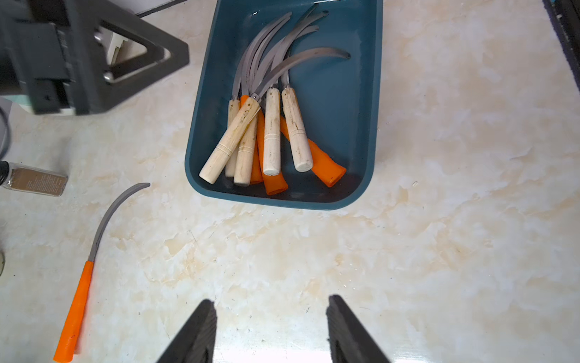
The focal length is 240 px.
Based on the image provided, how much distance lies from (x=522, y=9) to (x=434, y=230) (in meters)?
0.309

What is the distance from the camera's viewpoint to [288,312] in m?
0.326

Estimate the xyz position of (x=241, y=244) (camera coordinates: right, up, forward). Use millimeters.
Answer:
(-76, -89, 361)

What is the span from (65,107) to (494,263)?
0.430m

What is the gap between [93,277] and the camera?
407 millimetres

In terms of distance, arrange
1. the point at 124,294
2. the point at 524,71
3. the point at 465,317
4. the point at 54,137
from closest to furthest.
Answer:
the point at 465,317, the point at 524,71, the point at 124,294, the point at 54,137

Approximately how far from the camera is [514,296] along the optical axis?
0.281m

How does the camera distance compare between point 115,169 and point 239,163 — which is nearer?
point 239,163

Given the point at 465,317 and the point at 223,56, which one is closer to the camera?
the point at 465,317

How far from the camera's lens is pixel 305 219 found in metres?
0.347

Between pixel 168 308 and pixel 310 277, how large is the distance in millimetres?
232

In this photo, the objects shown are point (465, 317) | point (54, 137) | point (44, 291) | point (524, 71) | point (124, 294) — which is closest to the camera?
point (465, 317)

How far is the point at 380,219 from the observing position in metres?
0.326

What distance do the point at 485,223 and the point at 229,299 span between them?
0.343 meters

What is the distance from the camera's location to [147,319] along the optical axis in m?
0.367

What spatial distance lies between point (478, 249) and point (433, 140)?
0.435ft

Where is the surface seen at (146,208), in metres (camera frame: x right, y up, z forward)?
(-0.264, -0.045, 0.415)

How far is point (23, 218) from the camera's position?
48.5 centimetres

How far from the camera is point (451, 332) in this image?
28.6 cm

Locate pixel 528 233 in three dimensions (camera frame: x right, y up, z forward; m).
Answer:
(0.267, -0.054, 0.291)

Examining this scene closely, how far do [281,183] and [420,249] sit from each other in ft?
0.639

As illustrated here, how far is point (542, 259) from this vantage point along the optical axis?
283mm

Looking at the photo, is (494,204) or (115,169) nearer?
(494,204)
